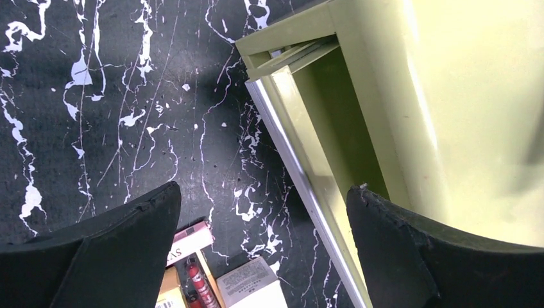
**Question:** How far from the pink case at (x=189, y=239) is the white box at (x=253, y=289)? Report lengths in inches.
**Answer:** 3.3 inches

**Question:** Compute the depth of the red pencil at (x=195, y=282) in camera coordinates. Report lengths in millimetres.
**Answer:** 285 millimetres

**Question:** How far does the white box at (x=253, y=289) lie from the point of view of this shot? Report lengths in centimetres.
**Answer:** 28.0 centimetres

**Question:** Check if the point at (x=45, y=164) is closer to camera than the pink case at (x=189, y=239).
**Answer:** Yes

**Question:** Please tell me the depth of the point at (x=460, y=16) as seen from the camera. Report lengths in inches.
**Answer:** 4.2 inches

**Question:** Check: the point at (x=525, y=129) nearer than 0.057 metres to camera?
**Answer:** No

